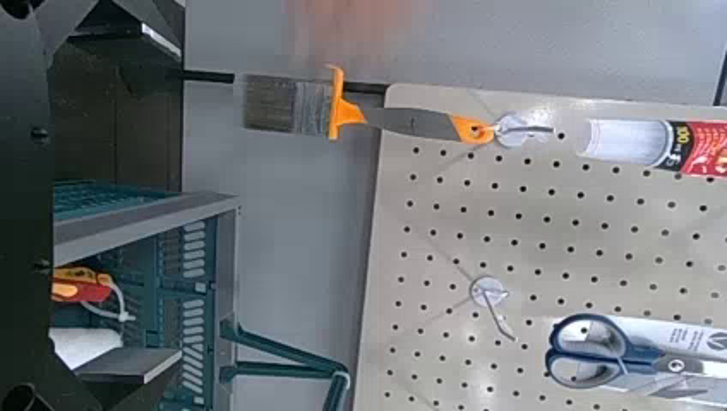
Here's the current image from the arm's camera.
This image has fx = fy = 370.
Camera-to-crate seen at (151,274) range? Reply in plain English.
It's 34.4 centimeters away.
What's the camera depth reading for the yellow paint brush seen at (343,107)? Reply in plain English.
It's about 32.9 centimeters away.
From where this photo was taken, how far away is the point at (496,86)? Reply in plain English.
40.2 centimeters from the camera.
Does the point at (290,297) lie beyond 70 centimeters of the camera? Return a boolean.
False
Could you estimate how far the point at (98,65) is from the camera? Reply in plain English.
I'd say 34.9 centimeters.
